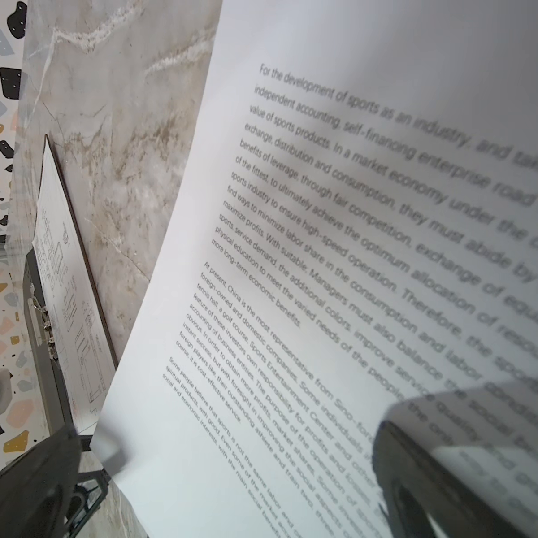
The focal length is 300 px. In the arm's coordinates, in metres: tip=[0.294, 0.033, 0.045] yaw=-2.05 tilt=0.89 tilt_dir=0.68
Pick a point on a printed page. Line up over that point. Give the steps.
Printed page: at (84, 350)
Going straight down, the gripper lands at: (296, 391)
Gap right in the image ≈ -0.280 m
Gap up in the image ≈ -0.072 m, ignoring height (the point only appears above the landing spot because of the viewpoint)
Image right, in the arm's axes = (cos(yaw), sin(yaw)) = (cos(-2.05), sin(-2.05)) = (-0.461, -0.887)
Image up, in the arm's axes = (-sin(yaw), cos(yaw)) = (0.887, -0.461)
Move = gap right × image right + gap up × image up = -0.280 × (-0.461, -0.887) + (-0.072) × (0.887, -0.461) = (0.065, 0.282) m
New position = tip + move = (0.294, 0.033) + (0.065, 0.282) = (0.359, 0.315) m
Length of the move = √(0.065² + 0.282²) = 0.289 m
Lined up before moving (within 0.02 m)? 0.289 ≥ 0.02, so no
